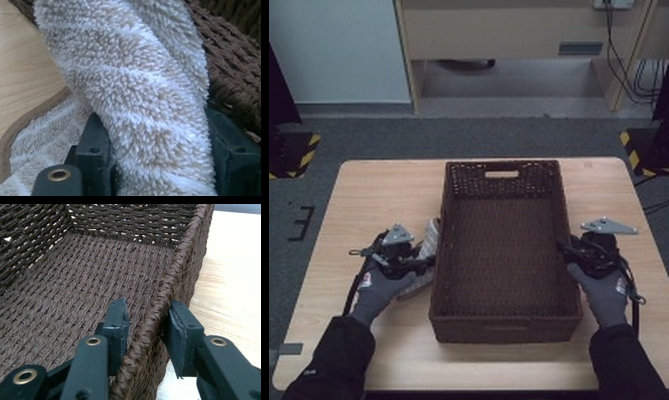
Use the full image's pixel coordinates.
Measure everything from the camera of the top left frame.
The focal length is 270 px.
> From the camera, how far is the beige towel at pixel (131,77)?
Roughly 87 mm.
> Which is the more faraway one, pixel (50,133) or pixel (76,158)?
Pixel (50,133).
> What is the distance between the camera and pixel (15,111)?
Roughly 160 mm.
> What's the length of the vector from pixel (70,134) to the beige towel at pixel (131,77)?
Roughly 52 mm.
